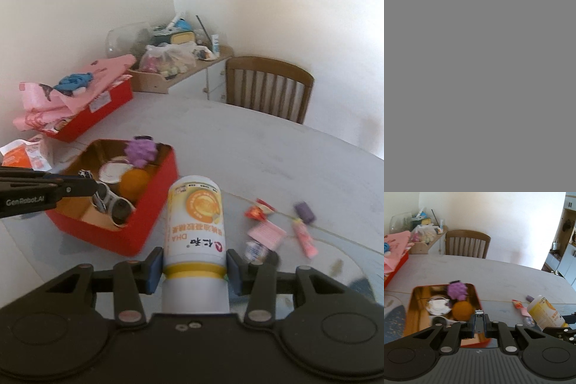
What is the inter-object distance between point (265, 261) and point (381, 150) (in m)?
1.18

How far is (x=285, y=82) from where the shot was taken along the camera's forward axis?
0.93m

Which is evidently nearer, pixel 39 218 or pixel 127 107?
pixel 39 218

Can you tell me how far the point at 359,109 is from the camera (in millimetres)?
825

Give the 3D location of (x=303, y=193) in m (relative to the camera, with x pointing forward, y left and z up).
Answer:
(0.348, -0.195, -0.001)

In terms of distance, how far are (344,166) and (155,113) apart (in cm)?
50.2

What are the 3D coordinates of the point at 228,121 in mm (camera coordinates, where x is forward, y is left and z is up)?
(519, -89, 175)

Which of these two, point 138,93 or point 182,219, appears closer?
point 182,219

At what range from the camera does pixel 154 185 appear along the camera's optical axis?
30.8 cm

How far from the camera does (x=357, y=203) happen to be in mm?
320

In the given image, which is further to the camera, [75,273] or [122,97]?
[122,97]

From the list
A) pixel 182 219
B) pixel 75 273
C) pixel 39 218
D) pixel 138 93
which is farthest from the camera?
pixel 138 93

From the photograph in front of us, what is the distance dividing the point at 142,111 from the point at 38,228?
16.66 inches

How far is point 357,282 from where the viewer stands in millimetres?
228

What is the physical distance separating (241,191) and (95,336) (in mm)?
339

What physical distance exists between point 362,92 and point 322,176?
33.38 inches

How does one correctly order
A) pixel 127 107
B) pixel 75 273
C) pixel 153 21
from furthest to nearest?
pixel 153 21, pixel 127 107, pixel 75 273

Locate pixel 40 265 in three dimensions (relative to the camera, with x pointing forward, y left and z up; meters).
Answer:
(0.291, 0.257, -0.121)

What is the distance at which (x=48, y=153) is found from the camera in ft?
1.47

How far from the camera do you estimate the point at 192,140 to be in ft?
1.55

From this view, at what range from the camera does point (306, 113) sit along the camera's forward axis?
1.03 metres

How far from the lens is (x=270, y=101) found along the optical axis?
3.420ft

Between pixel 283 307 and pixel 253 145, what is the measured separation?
32.5 cm
